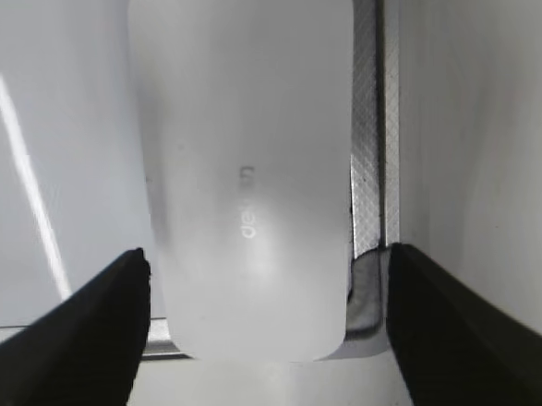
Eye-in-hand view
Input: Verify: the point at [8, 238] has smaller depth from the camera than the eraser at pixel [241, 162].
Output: nope
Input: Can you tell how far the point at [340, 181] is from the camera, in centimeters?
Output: 13.6 cm
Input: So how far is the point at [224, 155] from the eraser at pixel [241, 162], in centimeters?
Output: 0.5 cm
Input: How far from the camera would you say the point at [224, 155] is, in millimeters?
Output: 134 mm
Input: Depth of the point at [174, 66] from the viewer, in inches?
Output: 5.0 in
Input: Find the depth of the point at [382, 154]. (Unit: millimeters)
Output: 163 mm
